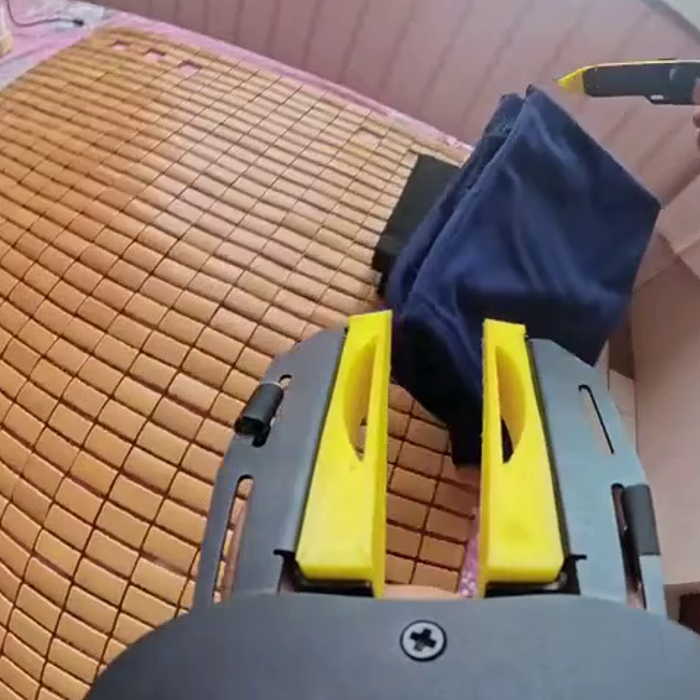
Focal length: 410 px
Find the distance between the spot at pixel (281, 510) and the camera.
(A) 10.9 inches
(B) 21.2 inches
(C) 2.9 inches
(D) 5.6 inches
(C) 2.9 inches
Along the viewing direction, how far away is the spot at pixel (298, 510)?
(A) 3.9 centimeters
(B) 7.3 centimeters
(B) 7.3 centimeters
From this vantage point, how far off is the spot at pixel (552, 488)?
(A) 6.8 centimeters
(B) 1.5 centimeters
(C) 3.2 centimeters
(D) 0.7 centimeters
(A) 6.8 centimeters
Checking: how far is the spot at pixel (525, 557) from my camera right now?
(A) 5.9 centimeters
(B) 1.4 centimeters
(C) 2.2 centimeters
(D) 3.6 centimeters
(A) 5.9 centimeters
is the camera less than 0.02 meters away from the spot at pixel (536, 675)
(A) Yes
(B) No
(B) No
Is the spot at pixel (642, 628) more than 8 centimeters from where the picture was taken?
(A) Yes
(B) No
(B) No
